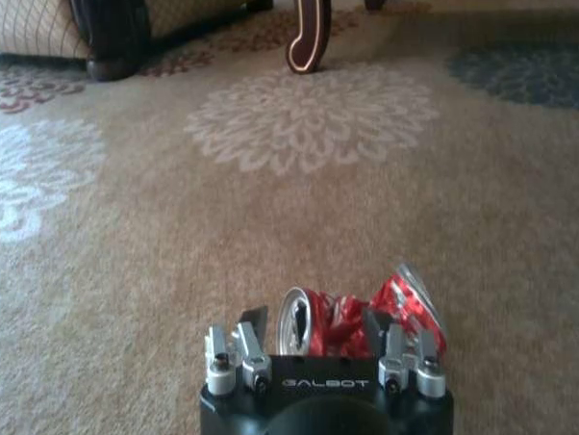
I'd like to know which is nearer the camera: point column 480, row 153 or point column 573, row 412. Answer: Point column 573, row 412.
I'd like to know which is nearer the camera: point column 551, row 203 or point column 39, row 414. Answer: Point column 39, row 414.
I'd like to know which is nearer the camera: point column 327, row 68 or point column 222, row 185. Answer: Point column 222, row 185.
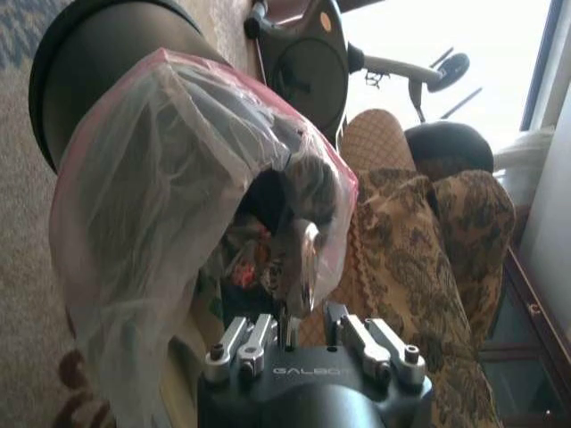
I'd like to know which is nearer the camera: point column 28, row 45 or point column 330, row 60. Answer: Point column 28, row 45.
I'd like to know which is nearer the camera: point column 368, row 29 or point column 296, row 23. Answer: Point column 296, row 23.
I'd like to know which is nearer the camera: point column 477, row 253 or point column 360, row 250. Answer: Point column 360, row 250.
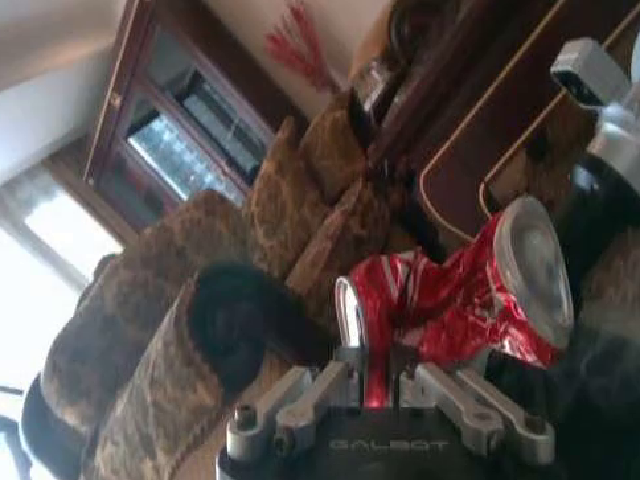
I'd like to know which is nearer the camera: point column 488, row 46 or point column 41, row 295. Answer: Point column 488, row 46.
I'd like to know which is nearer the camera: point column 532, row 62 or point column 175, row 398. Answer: Point column 532, row 62.
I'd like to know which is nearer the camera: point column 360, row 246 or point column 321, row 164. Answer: Point column 360, row 246.
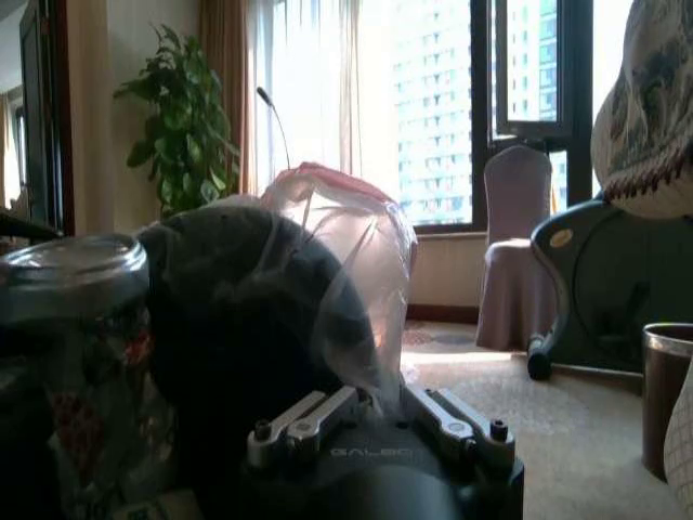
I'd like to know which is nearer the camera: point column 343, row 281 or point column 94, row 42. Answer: Point column 343, row 281.
